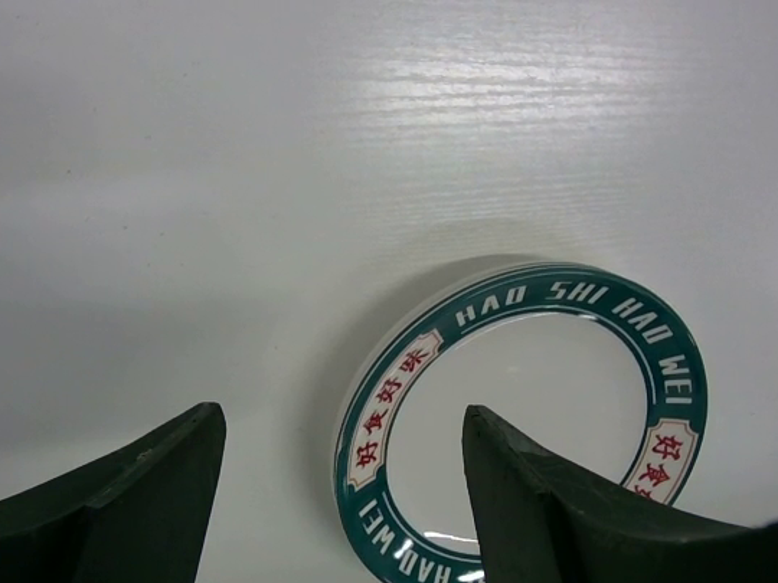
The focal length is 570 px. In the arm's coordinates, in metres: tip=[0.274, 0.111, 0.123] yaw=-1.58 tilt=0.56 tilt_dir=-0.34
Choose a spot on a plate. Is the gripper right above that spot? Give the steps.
Plate: at (568, 349)
Where the gripper would land: (300, 303)
Gap right in the image ≈ 0.131 m
Gap up in the image ≈ -0.030 m
Image right, in the arm's axes = (cos(yaw), sin(yaw)) = (cos(-1.58), sin(-1.58)) = (-0.009, -1.000)
Image up, in the arm's axes = (-sin(yaw), cos(yaw)) = (1.000, -0.009)
Move = gap right × image right + gap up × image up = 0.131 × (-0.009, -1.000) + (-0.030) × (1.000, -0.009) = (-0.031, -0.131) m
Goal = tip + move = (0.274, 0.111) + (-0.031, -0.131) = (0.243, -0.020) m
Length of the move = √((-0.031)² + (-0.131)²) = 0.135 m
Lined up (within 0.02 m)? 0.135 ≥ 0.02, so no
